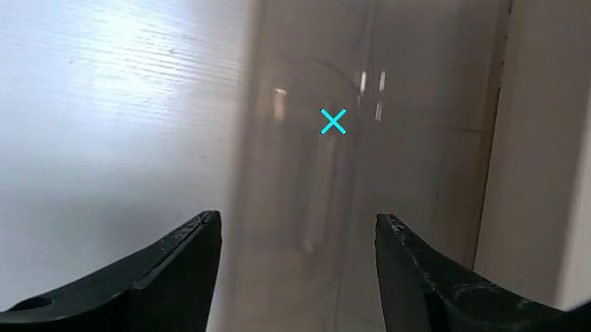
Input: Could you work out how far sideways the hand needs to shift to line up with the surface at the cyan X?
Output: right 0.02 m
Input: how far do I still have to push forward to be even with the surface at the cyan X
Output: 0.22 m
